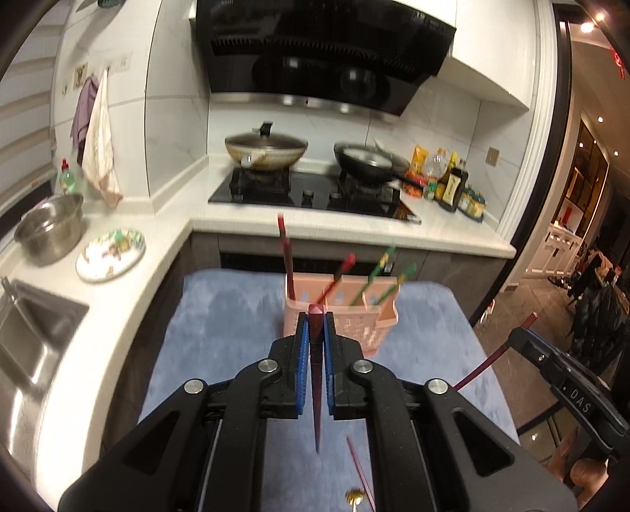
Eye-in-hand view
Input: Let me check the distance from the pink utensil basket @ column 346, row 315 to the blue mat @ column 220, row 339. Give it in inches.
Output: I get 9.5 inches.
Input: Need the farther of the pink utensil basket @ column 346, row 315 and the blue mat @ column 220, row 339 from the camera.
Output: The blue mat is more distant.
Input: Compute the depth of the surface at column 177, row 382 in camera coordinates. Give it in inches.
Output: It's about 12.3 inches away.
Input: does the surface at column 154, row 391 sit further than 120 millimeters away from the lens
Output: yes
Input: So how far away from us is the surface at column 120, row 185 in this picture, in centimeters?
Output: Close to 54.1 centimeters.
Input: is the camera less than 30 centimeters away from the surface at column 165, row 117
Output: no
